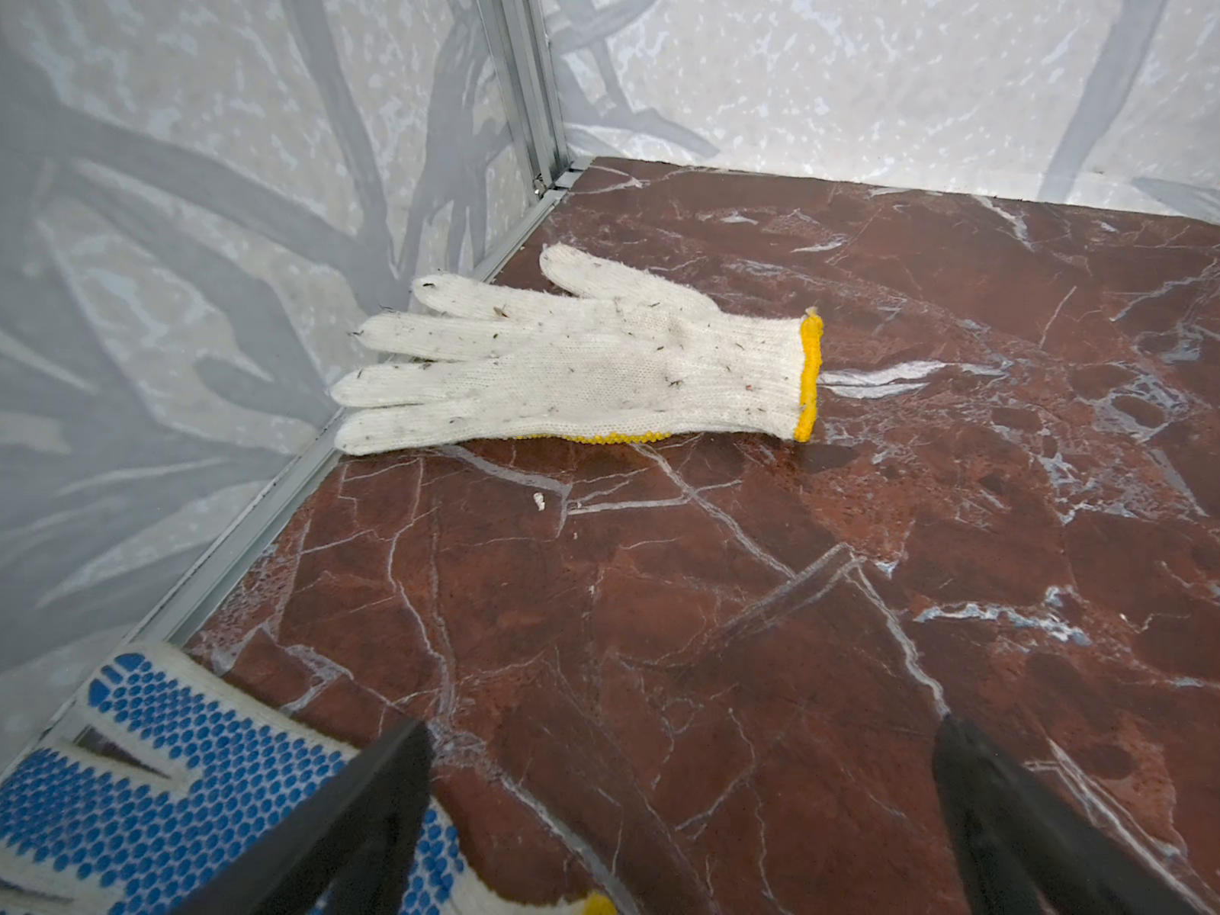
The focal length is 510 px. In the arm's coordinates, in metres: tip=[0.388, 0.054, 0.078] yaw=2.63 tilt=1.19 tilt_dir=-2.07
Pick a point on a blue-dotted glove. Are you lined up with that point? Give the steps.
Blue-dotted glove: at (94, 833)
Going straight down, the gripper lands at: (687, 811)
Gap right in the picture: about -0.166 m
Gap up in the picture: about -0.004 m
Picture right, in the arm's axes = (cos(yaw), sin(yaw)) = (cos(2.63), sin(2.63)) = (-0.872, 0.490)
Picture up, in the arm's axes = (-sin(yaw), cos(yaw)) = (-0.490, -0.872)
Move = gap right * picture right + gap up * picture up = -0.166 * (-0.872, 0.490) + (-0.004) * (-0.490, -0.872) = (0.147, -0.078) m
New position = tip + move = (0.388, 0.054) + (0.147, -0.078) = (0.535, -0.024) m
Length of the move = sqrt(0.147^2 + (-0.078)^2) = 0.166 m
Lined up (within 0.02 m)? 0.166 >= 0.02, so no
